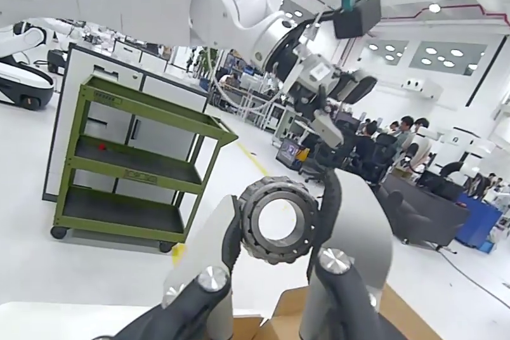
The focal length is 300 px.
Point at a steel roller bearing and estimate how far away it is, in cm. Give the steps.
Pixel: (272, 188)
Edges: (277, 177), (281, 262)
Apparent size = √((281 − 277)² + (262 − 177)²) = 85 px
Real size ≈ 3.4 cm
Distance = focal length × real size ÷ apparent size = 300 × 3.4 ÷ 85 = 12.0 cm
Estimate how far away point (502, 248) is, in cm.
446.5
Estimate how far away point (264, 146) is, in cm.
470.2
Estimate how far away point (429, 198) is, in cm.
295.7
